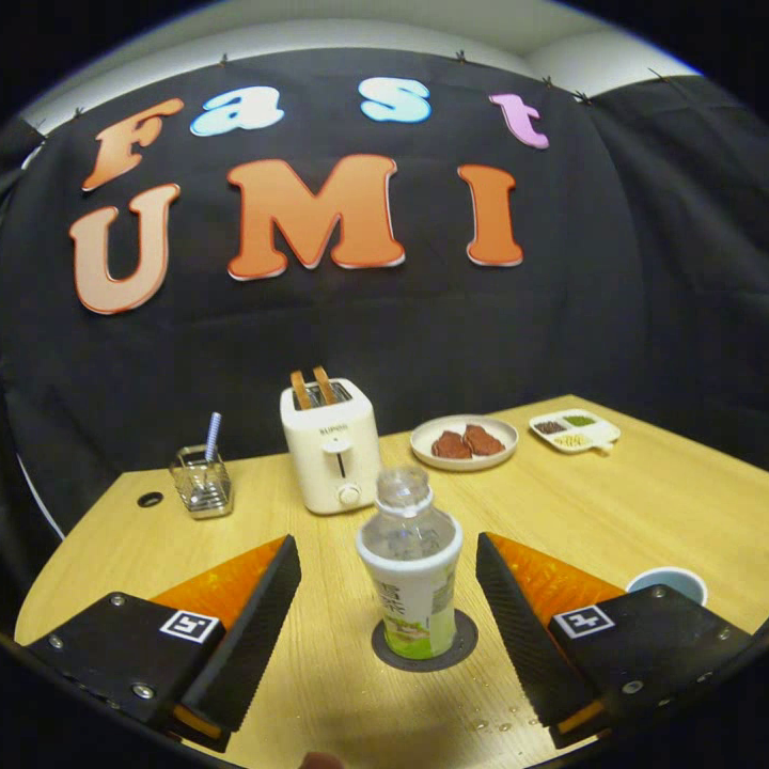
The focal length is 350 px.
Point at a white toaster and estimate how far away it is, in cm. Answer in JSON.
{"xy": [329, 430], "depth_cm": 43.2}
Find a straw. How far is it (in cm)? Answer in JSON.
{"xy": [215, 423], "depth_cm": 53.2}
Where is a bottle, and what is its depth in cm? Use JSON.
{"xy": [409, 540], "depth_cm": 16.2}
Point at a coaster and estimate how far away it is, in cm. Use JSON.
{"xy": [467, 633], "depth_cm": 24.1}
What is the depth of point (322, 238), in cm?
63.3
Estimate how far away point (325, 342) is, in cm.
69.3
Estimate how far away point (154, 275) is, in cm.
56.2
